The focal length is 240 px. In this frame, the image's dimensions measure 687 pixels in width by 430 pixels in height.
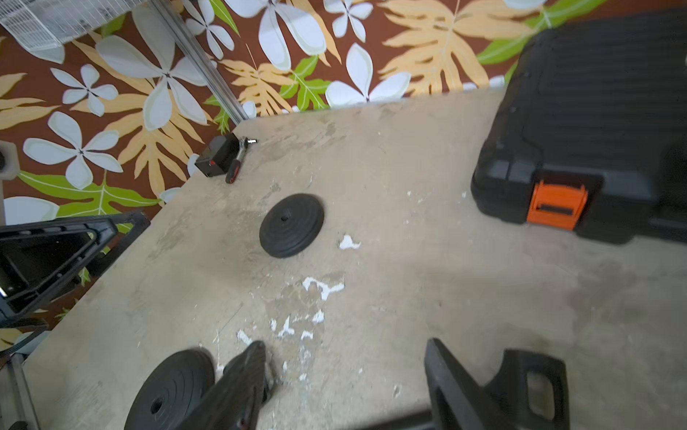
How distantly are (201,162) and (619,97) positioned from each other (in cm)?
71.2

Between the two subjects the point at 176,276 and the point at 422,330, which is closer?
the point at 422,330

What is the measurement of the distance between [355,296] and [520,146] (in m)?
0.224

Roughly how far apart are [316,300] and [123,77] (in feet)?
2.282

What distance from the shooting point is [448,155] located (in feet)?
1.212

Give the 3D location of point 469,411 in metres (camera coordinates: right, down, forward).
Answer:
(0.032, 0.047, 0.063)

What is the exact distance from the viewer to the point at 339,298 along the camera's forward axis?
0.982 feet

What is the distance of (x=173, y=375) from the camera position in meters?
0.301

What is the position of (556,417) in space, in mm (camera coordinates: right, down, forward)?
(146, 129, 168)

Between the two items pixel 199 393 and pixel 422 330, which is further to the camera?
pixel 199 393

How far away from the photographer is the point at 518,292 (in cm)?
23.4

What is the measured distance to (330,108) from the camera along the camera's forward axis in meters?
0.662

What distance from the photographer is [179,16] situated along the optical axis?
0.642 meters

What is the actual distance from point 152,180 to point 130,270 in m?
0.247

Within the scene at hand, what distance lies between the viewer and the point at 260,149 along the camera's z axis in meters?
0.620

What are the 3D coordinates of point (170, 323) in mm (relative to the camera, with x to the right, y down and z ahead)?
(-271, 158, 384)

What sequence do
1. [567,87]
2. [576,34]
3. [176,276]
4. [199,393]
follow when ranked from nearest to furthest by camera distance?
[567,87] < [199,393] < [576,34] < [176,276]

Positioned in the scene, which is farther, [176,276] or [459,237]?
[176,276]

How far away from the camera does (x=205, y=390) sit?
0.283 meters

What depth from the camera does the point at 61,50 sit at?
50.0 cm

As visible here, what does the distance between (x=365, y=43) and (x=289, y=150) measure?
260 mm

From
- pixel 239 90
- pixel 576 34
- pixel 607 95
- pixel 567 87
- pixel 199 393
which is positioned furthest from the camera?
pixel 239 90

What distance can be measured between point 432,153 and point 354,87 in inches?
11.88
